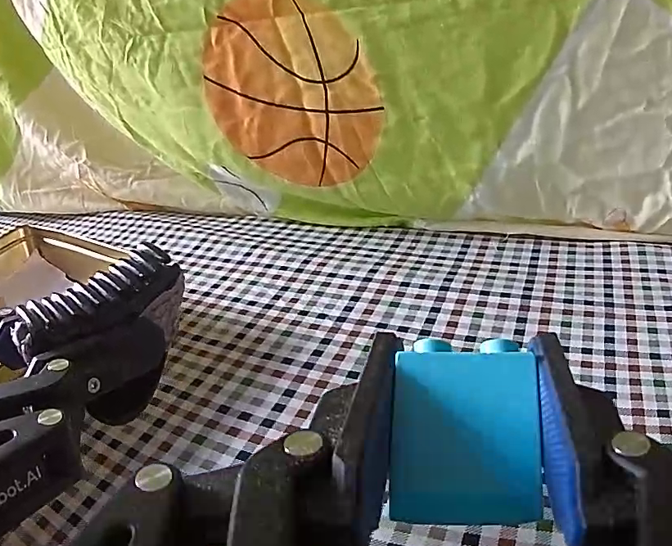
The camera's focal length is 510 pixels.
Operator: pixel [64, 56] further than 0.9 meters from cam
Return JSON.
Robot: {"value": false}
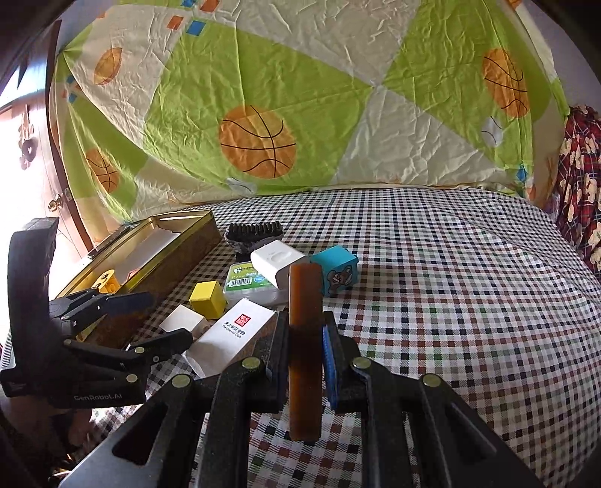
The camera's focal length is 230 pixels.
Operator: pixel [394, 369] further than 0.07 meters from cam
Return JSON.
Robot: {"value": true}
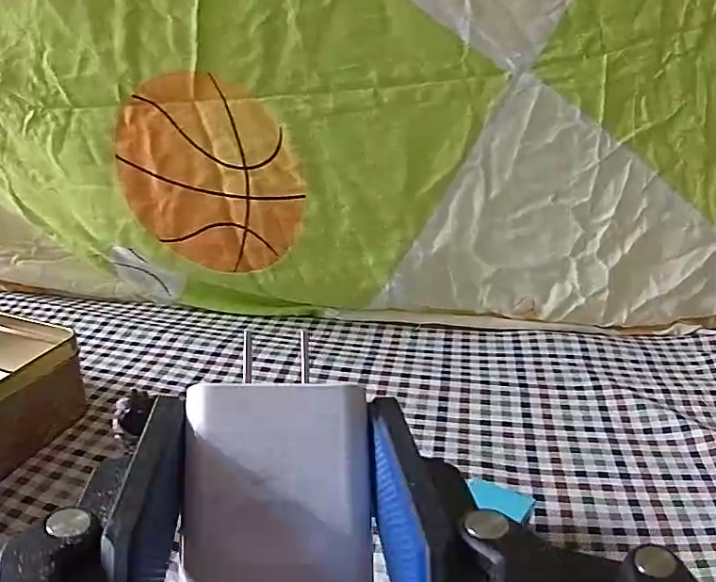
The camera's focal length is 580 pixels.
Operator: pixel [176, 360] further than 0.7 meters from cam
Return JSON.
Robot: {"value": false}
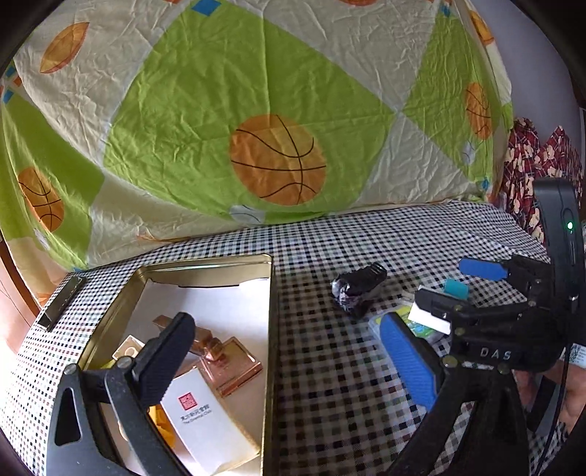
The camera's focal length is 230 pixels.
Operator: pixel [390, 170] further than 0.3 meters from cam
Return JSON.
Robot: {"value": true}
